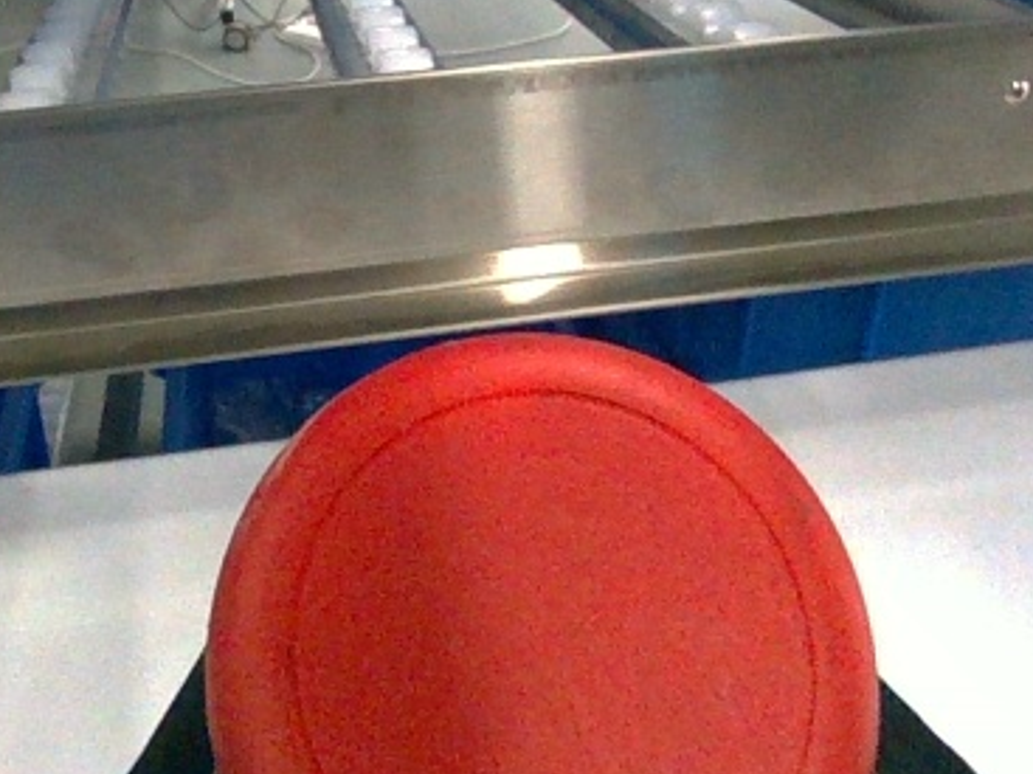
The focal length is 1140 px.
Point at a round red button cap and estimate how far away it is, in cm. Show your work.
Pixel: (541, 665)
Endpoints: (212, 630), (868, 630)
Apparent span = 868 − 212 = 656 px
Physical span ≈ 3.9 cm
Distance = focal length × physical span / apparent span = 1140 × 3.9 / 656 = 6.8 cm
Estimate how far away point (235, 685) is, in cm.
6.4
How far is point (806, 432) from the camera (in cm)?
47.7
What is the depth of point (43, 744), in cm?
37.2
